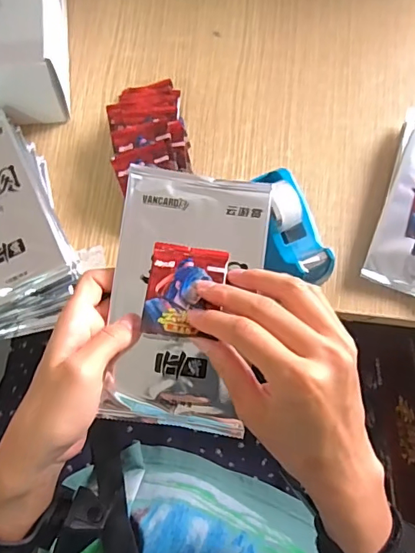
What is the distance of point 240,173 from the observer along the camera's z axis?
0.495 meters

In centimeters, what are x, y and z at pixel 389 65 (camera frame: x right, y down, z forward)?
(19.0, -21.9, 54.8)

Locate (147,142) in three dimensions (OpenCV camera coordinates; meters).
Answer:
(-0.059, -0.120, 0.446)

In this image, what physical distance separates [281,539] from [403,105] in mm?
473

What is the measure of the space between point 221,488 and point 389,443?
1.994 ft

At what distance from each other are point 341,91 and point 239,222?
0.902 ft

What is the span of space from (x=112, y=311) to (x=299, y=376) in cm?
13.6

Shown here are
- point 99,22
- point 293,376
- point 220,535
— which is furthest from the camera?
point 99,22

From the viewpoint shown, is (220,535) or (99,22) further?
(99,22)

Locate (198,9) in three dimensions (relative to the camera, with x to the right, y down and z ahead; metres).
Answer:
(-0.014, -0.287, 0.553)

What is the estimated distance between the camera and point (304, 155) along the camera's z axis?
50.7 centimetres

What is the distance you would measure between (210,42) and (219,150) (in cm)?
13.0

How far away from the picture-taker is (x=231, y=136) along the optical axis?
508 mm

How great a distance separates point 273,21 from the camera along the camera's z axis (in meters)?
0.555

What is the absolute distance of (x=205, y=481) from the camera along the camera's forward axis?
1.653 feet

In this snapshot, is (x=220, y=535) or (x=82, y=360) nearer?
(x=82, y=360)

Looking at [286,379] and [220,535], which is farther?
[220,535]

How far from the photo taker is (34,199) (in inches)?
16.89

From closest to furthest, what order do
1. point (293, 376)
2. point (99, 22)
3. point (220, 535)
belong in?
point (293, 376), point (220, 535), point (99, 22)

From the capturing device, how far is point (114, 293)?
0.322 metres

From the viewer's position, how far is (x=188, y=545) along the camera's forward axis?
1.393 ft

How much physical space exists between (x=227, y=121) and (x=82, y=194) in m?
0.168

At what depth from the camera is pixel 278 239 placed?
0.426m
